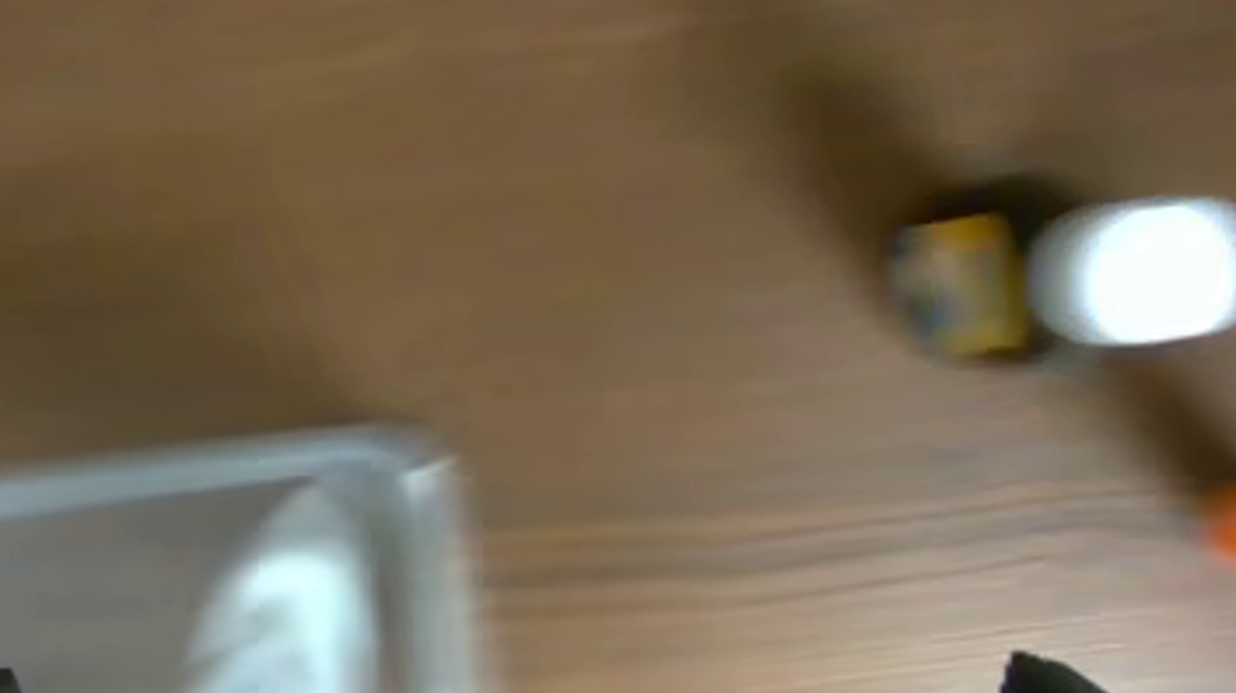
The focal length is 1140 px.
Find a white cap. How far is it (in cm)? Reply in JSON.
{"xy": [1150, 267], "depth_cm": 23.4}
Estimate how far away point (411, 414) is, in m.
0.348
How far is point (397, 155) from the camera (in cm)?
34.6
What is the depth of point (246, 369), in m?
0.348
